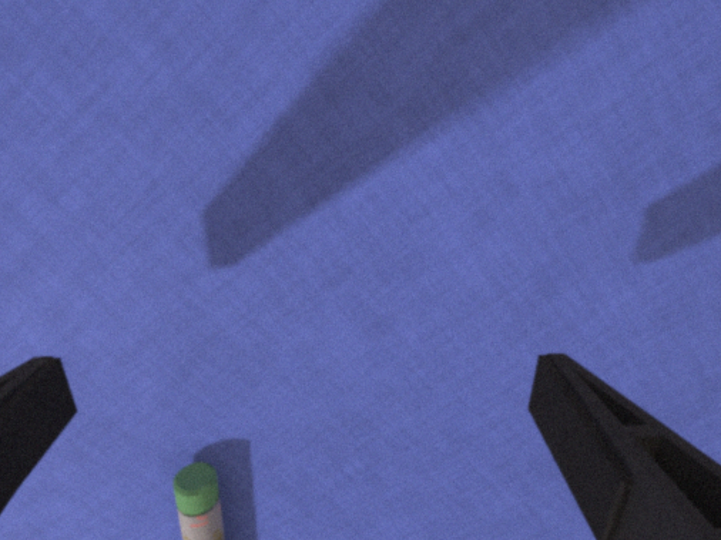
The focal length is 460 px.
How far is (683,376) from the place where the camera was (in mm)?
132

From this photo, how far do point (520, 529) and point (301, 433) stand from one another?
84 millimetres

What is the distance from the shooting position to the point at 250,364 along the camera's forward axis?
0.12m

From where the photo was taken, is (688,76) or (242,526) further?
(242,526)

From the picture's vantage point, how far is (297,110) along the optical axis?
99 millimetres

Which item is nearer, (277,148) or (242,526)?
(277,148)

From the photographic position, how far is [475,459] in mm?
142

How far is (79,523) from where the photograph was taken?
0.15 meters

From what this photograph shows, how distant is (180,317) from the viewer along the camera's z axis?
119 mm

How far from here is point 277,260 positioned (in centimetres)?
11.3

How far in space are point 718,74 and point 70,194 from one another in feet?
0.47

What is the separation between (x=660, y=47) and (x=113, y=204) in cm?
12.4

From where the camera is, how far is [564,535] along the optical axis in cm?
15.7

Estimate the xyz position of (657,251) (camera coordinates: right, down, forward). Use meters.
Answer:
(0.073, -0.005, 0.116)

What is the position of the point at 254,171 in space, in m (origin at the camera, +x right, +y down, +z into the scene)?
(-0.024, -0.022, 0.104)
